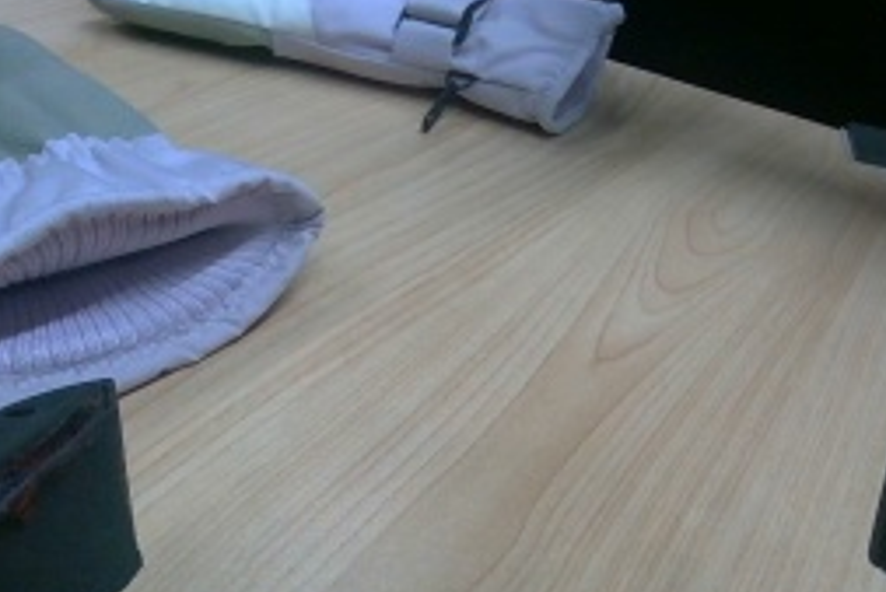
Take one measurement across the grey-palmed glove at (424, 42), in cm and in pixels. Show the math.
Physical span ≈ 21.1 cm
Opposite edges: (146, 27), (604, 53)
Span in pixels = √((604 - 146)² + (53 - 27)²) = 459 px
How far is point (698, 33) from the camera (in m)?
0.424
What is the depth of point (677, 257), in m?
0.256
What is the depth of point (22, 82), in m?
0.252
